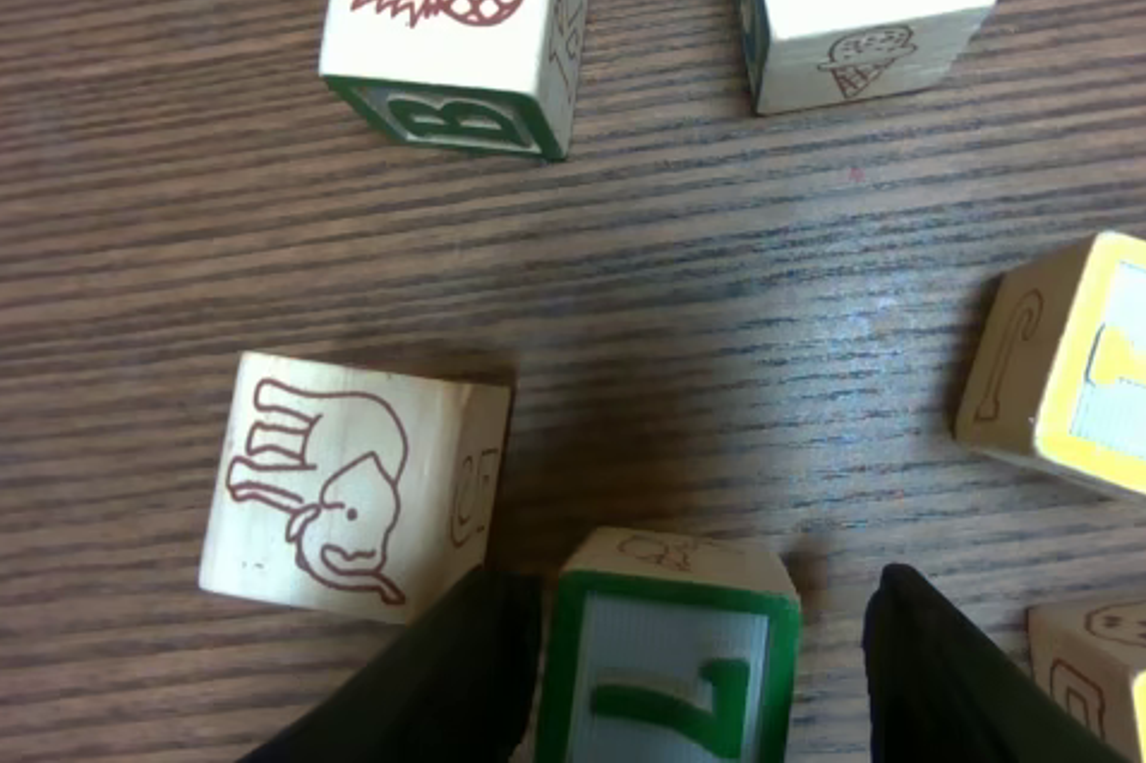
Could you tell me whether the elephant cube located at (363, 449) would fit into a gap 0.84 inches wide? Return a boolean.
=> false
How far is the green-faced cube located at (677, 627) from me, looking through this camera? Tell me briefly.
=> It's 3.5 inches away.
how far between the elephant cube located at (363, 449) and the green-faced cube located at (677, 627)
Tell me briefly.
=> Roughly 1.8 inches in a straight line.
